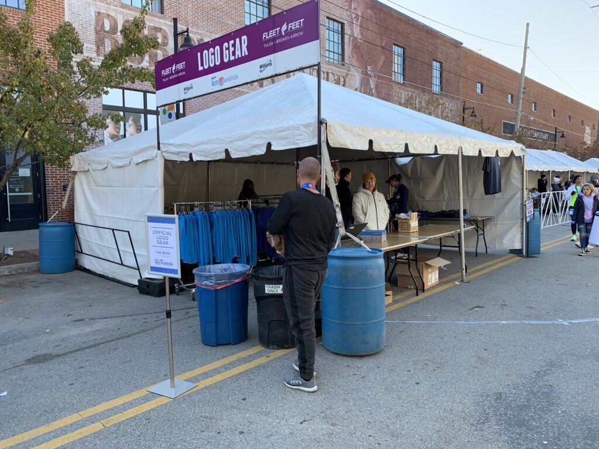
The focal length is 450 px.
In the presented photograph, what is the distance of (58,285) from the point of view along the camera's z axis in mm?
8547

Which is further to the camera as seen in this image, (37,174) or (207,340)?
(37,174)

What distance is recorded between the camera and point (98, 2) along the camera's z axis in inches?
571

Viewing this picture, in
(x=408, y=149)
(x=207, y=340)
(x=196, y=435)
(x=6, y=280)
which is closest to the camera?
(x=196, y=435)

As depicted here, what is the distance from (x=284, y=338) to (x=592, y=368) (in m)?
3.05

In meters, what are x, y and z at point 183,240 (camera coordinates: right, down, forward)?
(-1.91, 0.26, 7.44)

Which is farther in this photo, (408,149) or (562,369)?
(408,149)

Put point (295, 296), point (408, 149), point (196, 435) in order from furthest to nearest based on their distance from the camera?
point (408, 149), point (295, 296), point (196, 435)

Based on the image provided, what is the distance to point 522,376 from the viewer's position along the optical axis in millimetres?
4203

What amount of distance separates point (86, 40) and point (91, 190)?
7.10m

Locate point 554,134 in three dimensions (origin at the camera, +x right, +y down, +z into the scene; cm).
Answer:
(2594, -920, 4603)

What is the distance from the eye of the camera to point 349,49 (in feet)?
77.8

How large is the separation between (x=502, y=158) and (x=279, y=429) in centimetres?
943

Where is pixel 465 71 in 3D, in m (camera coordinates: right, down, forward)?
(12.34, -11.39, 33.53)

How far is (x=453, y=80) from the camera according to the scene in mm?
32125

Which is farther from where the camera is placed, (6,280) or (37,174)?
(37,174)

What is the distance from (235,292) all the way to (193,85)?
3.54 metres

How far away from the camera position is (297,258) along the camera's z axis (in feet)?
13.0

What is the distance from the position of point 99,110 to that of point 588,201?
46.2 feet

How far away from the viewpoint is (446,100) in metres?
31.2

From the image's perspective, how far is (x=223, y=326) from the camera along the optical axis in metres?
5.09

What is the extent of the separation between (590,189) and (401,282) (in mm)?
5996

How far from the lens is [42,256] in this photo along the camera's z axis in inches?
379
